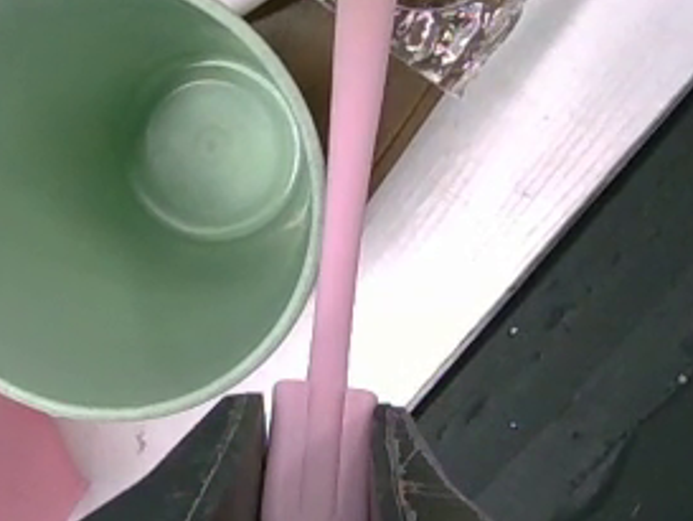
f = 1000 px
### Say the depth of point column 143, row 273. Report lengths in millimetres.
Around 278 mm.

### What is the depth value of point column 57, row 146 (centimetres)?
I'd say 26.4 cm.

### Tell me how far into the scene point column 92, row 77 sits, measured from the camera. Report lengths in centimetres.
Roughly 26.4 cm.

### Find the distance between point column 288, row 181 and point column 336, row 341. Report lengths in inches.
Best guess: 6.6 in.

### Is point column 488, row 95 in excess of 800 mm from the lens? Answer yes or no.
No.

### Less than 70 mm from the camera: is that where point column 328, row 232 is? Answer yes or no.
No.

